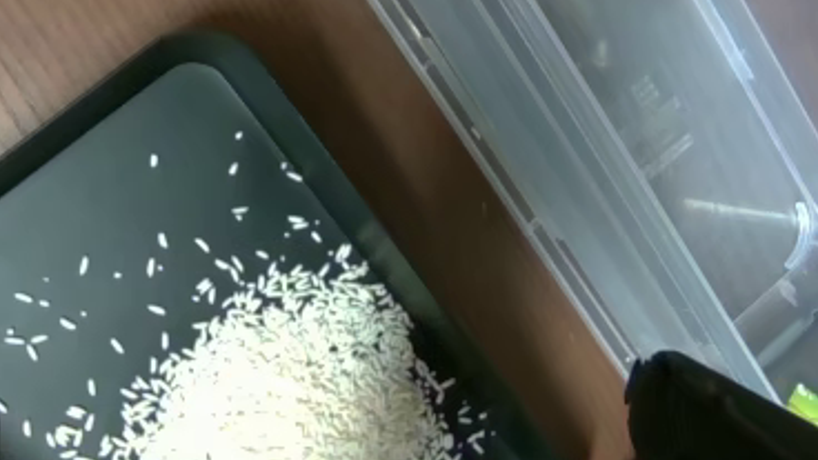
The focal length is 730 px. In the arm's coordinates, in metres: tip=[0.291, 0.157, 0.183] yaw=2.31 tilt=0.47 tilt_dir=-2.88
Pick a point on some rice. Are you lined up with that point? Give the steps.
Rice: at (292, 403)
Going straight down, the gripper lands at: (192, 207)
Offset right in the image ≈ 0.041 m
Offset up in the image ≈ -0.080 m
Image right, in the arm's axes = (cos(yaw), sin(yaw)) = (cos(2.31), sin(2.31)) = (-0.674, 0.739)
Image up, in the arm's axes = (-sin(yaw), cos(yaw)) = (-0.739, -0.674)
Move = offset right × image right + offset up × image up = 0.041 × (-0.674, 0.739) + (-0.080) × (-0.739, -0.674) = (0.031, 0.084) m
New position = tip + move = (0.291, 0.157) + (0.031, 0.084) = (0.322, 0.241) m
Distance to move = √(0.031² + 0.084²) = 0.090 m
Lined up (within 0.02 m)? 0.090 ≥ 0.02, so no
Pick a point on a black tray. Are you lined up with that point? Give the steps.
Black tray: at (70, 238)
Going straight down, the gripper lands at: (192, 207)
Offset right in the image ≈ -0.045 m
Offset up in the image ≈ -0.011 m
Image right, in the arm's axes = (cos(yaw), sin(yaw)) = (cos(2.31), sin(2.31)) = (-0.674, 0.739)
Image up, in the arm's axes = (-sin(yaw), cos(yaw)) = (-0.739, -0.674)
Move = offset right × image right + offset up × image up = -0.045 × (-0.674, 0.739) + (-0.011) × (-0.739, -0.674) = (0.038, -0.026) m
New position = tip + move = (0.291, 0.157) + (0.038, -0.026) = (0.329, 0.131) m
Distance to move = √(0.038² + (-0.026)²) = 0.046 m
Lined up (within 0.02 m)? 0.046 ≥ 0.02, so no
